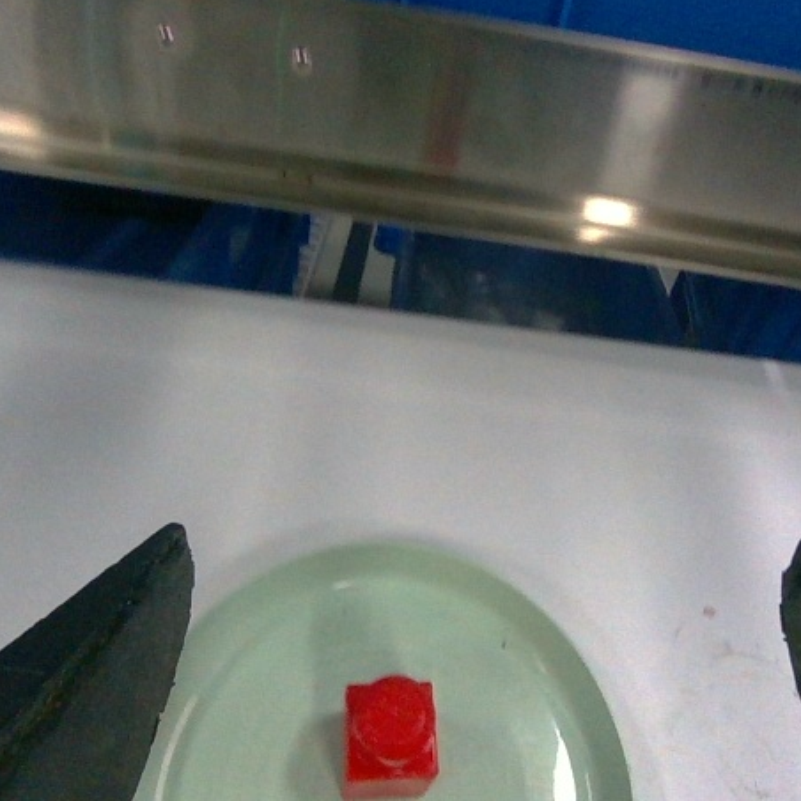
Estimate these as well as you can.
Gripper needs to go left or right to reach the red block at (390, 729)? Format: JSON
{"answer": "left"}

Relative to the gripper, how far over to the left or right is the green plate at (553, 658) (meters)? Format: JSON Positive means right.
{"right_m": 0.04}

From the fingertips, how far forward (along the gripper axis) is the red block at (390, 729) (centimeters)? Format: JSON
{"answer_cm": 7}

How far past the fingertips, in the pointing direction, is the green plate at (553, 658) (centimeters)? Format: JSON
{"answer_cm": 12}

